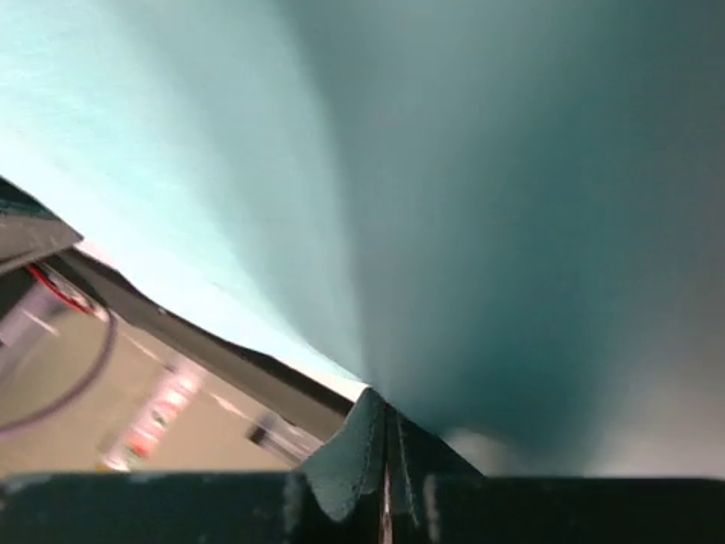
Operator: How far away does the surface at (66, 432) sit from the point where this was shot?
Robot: Its depth is about 77 cm.
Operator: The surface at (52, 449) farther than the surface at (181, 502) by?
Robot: The surface at (52, 449) is 72 cm farther back.
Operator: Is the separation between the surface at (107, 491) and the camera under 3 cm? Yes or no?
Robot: No.
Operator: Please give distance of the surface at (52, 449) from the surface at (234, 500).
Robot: About 85 cm.
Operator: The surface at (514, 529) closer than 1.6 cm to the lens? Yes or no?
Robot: No.
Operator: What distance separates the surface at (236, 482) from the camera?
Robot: It's 4 cm away.
